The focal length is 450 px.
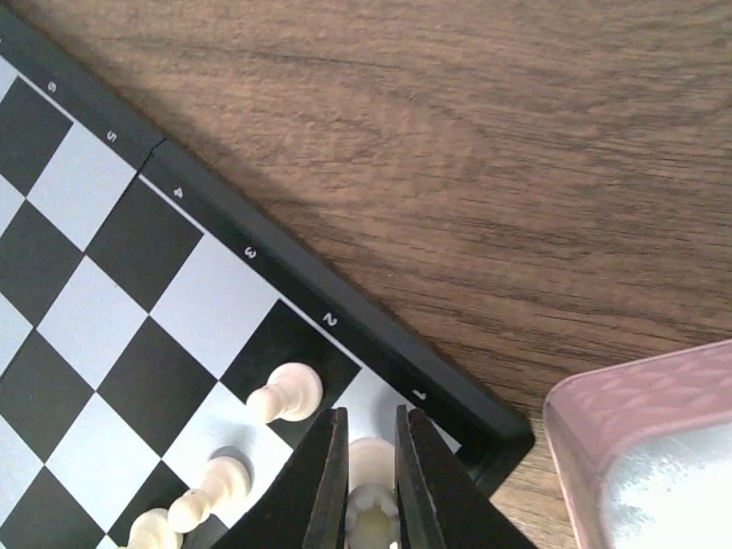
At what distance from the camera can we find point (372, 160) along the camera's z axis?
142mm

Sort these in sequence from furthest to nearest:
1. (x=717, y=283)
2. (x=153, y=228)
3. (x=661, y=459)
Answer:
(x=153, y=228) > (x=717, y=283) > (x=661, y=459)

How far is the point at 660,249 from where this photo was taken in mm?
122

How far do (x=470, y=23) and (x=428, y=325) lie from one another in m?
0.094

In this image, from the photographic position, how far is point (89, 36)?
17.0 cm

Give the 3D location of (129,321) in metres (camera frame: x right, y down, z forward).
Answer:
(-0.074, 0.015, 0.141)

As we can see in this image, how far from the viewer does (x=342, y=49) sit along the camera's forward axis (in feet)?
0.480

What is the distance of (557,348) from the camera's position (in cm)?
12.7

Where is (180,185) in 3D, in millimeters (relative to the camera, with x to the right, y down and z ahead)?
(-58, -28, 139)

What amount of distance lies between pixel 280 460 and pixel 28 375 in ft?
0.309

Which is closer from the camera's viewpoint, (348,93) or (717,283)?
(717,283)

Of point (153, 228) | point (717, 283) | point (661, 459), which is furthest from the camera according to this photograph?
point (153, 228)

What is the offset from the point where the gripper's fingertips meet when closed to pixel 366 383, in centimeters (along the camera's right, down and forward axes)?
(-0.1, -0.4, 2.7)

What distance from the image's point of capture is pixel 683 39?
0.403ft

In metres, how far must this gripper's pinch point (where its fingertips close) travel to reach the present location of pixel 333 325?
0.038

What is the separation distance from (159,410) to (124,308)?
1.35 inches

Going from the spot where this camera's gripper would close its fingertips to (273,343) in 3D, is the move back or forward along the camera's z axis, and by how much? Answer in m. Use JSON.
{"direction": "forward", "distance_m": 0.034}

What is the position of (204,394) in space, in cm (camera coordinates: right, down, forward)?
(-4.8, 3.6, 13.4)

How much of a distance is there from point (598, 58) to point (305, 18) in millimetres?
93

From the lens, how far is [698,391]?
8.7 cm

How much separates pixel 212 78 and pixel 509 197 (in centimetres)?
11.0

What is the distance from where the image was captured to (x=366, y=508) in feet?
0.258

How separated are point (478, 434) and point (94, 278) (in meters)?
0.128

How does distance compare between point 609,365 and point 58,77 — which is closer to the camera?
point 609,365

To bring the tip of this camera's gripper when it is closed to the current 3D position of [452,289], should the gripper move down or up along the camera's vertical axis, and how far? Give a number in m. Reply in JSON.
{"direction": "up", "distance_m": 0.030}

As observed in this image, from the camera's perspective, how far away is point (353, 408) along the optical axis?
0.123 metres

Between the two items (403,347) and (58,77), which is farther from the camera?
(58,77)
